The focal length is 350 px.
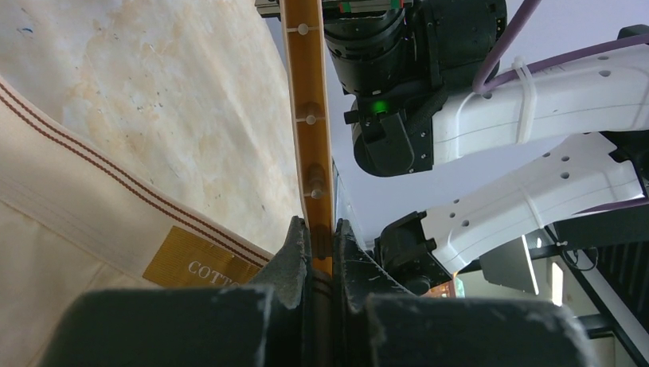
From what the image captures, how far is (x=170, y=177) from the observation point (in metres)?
0.207

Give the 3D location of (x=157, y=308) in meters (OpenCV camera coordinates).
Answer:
(-0.016, 0.012, 0.033)

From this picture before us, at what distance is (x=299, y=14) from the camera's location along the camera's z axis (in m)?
0.089

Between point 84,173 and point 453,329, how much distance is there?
161 mm

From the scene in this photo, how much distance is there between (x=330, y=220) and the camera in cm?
11.4

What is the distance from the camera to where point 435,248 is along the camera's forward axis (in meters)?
0.376

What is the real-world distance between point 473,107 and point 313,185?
21.0 cm

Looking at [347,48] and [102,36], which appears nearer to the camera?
[102,36]

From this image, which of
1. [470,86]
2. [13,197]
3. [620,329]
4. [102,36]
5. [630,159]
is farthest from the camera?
[620,329]

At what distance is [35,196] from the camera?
0.127 metres

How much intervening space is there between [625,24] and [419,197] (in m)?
0.447

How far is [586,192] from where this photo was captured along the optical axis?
32.1 centimetres

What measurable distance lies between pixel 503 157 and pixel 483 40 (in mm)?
517

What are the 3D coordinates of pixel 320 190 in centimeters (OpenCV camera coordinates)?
(-0.1, 0.2, 10.8)

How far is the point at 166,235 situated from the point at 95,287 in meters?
0.035

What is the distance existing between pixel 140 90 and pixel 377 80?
0.159m

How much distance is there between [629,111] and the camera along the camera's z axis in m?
0.268

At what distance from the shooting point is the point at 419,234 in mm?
399

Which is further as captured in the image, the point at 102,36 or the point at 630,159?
the point at 630,159

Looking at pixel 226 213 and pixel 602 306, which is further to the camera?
pixel 602 306

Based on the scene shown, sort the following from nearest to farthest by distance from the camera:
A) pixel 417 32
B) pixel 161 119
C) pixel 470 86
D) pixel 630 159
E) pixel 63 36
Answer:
1. pixel 63 36
2. pixel 161 119
3. pixel 417 32
4. pixel 470 86
5. pixel 630 159

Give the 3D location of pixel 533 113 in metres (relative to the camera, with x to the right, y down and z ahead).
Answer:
(0.167, -0.056, 0.273)

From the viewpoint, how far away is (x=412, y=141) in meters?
0.276
